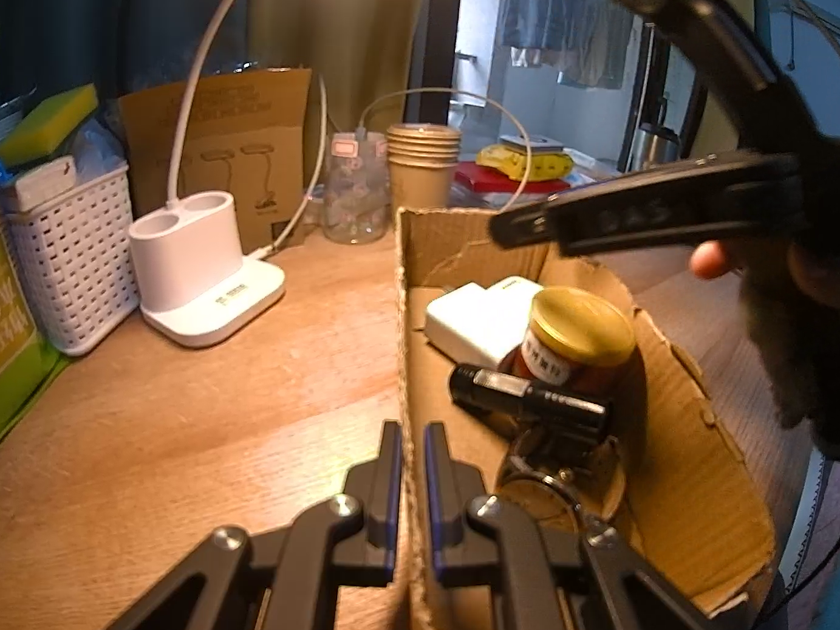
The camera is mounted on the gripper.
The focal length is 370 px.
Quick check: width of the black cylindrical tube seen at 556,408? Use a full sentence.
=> Measured across, the black cylindrical tube seen at 556,408 comes to 1.9 cm.
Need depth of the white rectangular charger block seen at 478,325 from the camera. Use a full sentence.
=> The estimated depth of the white rectangular charger block seen at 478,325 from the camera is 20.7 cm.
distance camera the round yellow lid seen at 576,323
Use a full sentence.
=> Along the camera's viewing axis, the round yellow lid seen at 576,323 is 15.8 cm out.
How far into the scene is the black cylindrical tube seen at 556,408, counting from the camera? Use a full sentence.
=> The depth of the black cylindrical tube seen at 556,408 is 14.9 cm.
